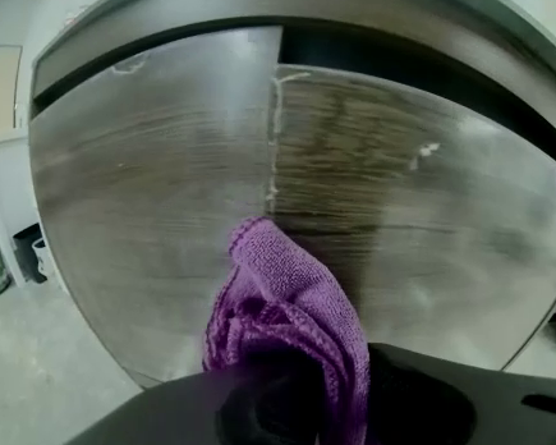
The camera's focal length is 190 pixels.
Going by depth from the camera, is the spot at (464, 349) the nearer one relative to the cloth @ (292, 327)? Nope.
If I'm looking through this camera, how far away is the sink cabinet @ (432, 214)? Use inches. 3.1 in, roughly.
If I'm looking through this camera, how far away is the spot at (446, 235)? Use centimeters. About 8.1 cm.
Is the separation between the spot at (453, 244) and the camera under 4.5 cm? Nope.
